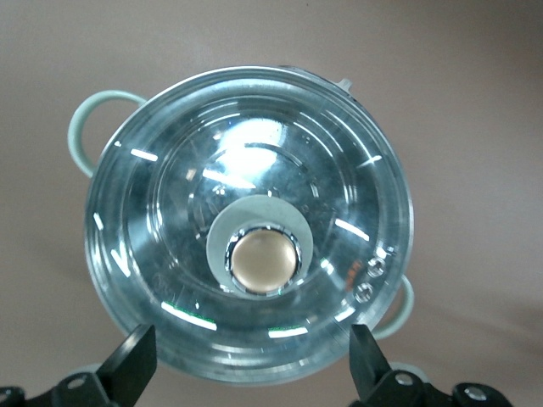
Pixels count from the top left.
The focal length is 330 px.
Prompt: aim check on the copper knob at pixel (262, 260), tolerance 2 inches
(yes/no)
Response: yes

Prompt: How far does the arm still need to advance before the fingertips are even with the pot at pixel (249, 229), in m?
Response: 0.033 meters along the approach axis.

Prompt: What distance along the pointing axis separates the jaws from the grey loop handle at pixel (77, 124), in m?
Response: Roughly 0.083 meters.

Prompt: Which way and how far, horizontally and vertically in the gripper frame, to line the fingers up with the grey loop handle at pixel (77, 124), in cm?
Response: Move the gripper 13.3 centimeters to the left and 11.6 centimeters up.

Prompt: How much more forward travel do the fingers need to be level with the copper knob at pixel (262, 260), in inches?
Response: That'd be 1.2 inches.

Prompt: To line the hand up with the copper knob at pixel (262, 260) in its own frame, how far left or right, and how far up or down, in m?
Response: In the gripper's frame, pointing the fingers straight at the copper knob at pixel (262, 260) calls for a shift of 0.004 meters to the right and 0.029 meters up.

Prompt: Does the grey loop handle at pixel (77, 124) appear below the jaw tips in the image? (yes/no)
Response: No.

